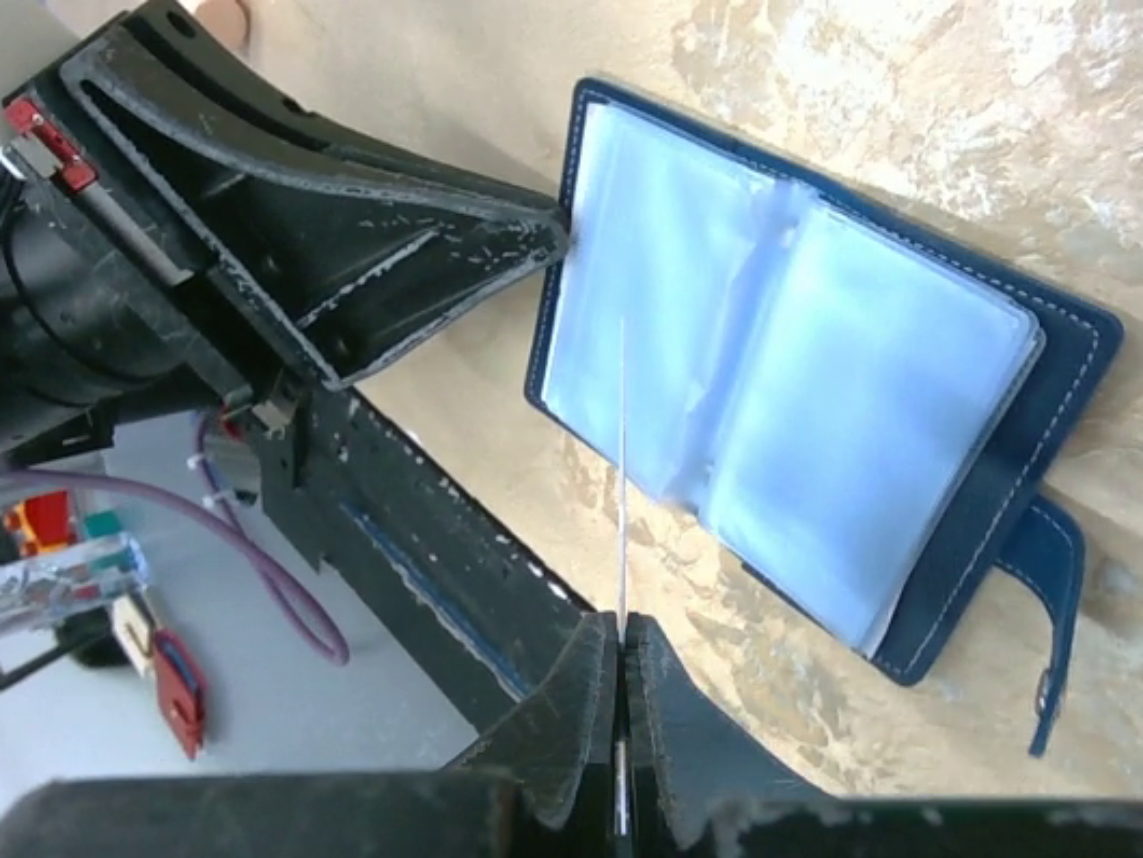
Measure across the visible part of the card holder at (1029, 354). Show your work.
Physical size: about 9.7 cm
Edges: (742, 558), (905, 220)
Size in pixels = sqrt((905 - 742)^2 + (558 - 220)^2) = 375 px
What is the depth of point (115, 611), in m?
0.81
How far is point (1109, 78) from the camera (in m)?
0.15
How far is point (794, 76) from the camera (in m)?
0.19
